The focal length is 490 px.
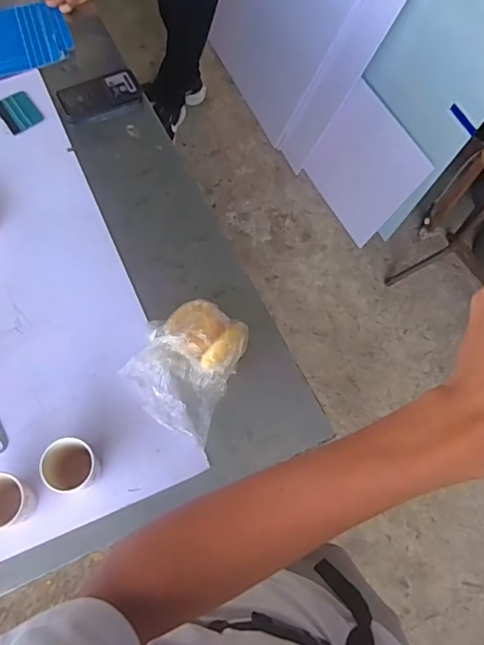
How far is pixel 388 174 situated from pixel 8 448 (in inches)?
56.92

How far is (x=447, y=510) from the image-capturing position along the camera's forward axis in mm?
1463

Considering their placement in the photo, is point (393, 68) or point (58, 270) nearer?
point (58, 270)

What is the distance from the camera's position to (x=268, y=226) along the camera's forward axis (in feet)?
5.974

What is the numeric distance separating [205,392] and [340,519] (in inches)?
19.13

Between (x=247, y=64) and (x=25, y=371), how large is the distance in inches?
58.71

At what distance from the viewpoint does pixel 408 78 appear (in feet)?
5.041

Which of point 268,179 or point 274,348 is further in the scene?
point 268,179

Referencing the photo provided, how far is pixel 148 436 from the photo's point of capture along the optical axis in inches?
28.74

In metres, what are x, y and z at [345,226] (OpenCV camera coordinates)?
(0.368, -0.344, 1.854)

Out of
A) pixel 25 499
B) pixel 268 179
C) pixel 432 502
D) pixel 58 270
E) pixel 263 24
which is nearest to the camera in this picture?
pixel 25 499

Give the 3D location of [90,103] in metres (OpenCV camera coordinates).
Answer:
(-0.307, -0.435, 0.972)

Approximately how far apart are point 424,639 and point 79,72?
5.419ft

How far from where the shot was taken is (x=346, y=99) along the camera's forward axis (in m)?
1.706

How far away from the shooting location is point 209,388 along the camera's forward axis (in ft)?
2.446

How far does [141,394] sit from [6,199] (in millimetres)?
496

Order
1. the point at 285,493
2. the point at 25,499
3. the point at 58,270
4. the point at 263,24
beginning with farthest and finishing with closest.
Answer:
the point at 263,24 > the point at 58,270 > the point at 25,499 > the point at 285,493

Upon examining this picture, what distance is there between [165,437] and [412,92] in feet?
4.343

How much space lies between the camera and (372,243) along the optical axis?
1.814 metres

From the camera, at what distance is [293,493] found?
11.04 inches

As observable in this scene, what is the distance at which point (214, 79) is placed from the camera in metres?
2.088

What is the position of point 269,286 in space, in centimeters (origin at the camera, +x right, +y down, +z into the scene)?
(8.6, -11.8, 174.1)

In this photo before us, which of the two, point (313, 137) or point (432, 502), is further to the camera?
point (313, 137)
